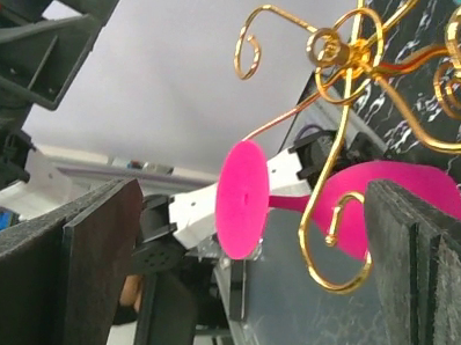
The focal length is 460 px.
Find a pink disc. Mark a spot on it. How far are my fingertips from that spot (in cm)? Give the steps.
Where the fingertips would meet: at (248, 185), depth ≈ 14.9 cm
Pink disc: at (242, 193), depth ≈ 29.5 cm
Ahead = object depth - fingertip depth = 29.5 - 14.9 = 14.6 cm
Right of the fingertips ≈ -1.2 cm
Down from the fingertips ≈ 2.2 cm
Straight-line distance = sqrt(ahead^2 + right^2 + down^2) = sqrt(14.6^2 + (-1.2)^2 + 2.2^2) = 14.8 cm
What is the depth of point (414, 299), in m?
0.103
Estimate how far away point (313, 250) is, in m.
0.806
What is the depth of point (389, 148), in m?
0.683
